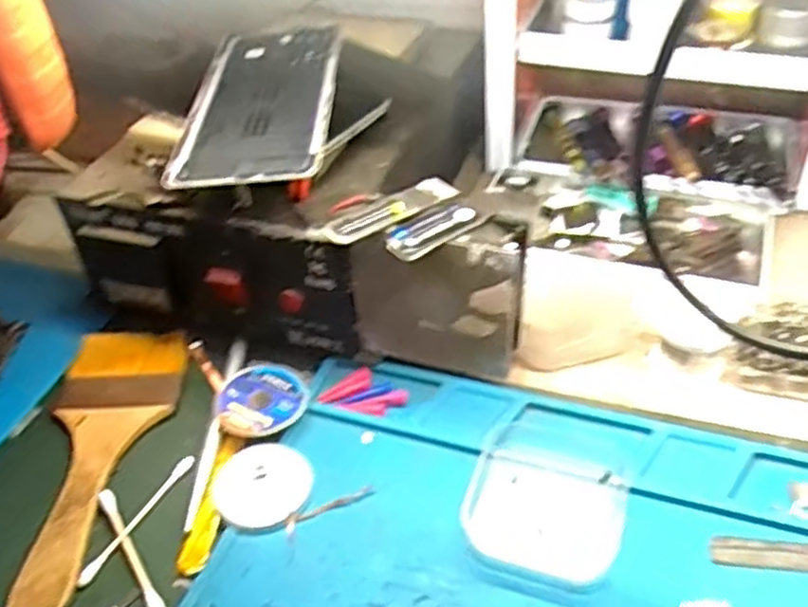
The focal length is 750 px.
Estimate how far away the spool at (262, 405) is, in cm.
37.4
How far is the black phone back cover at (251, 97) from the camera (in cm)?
38.5
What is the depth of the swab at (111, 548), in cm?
33.7
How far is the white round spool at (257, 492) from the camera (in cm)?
33.9
